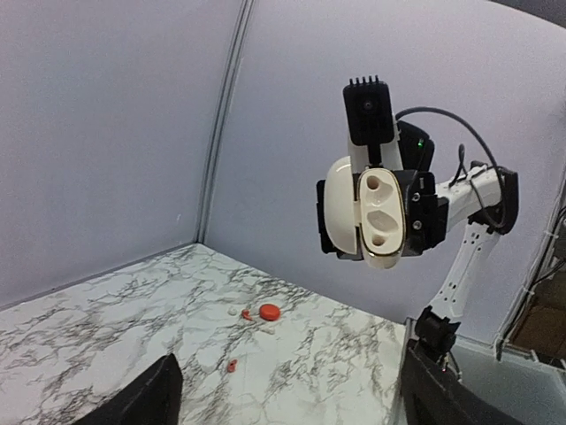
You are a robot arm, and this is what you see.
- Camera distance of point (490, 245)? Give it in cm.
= 46.3
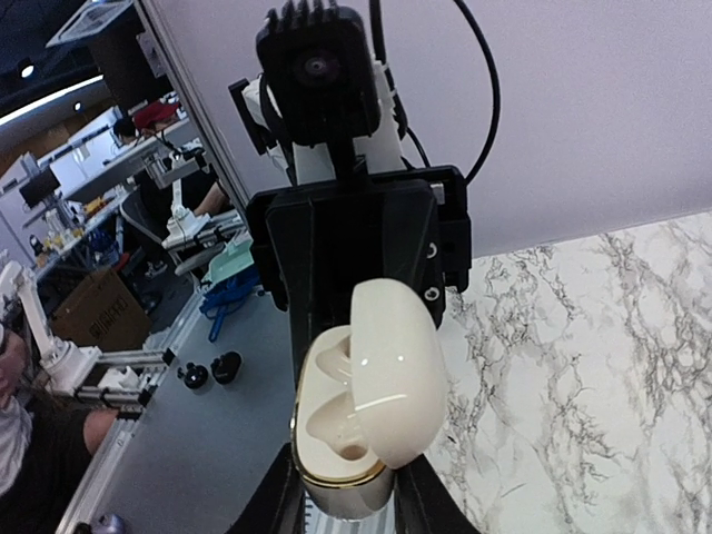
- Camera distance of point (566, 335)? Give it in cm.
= 44.5
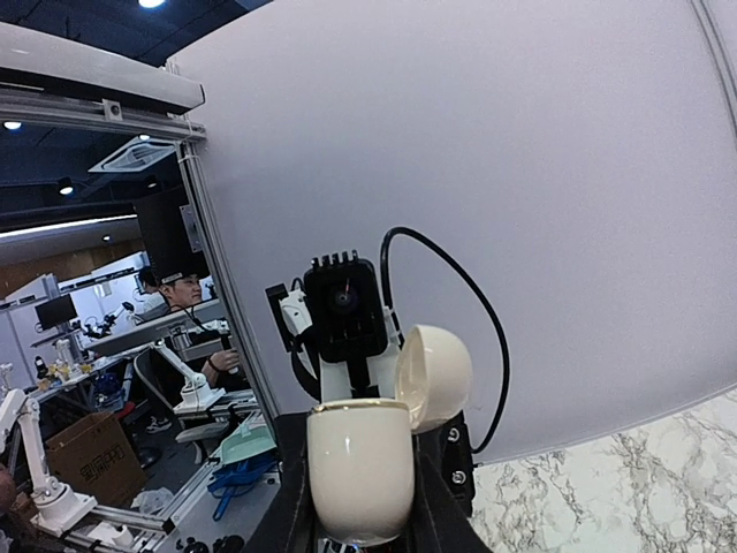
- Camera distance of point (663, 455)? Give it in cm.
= 45.1
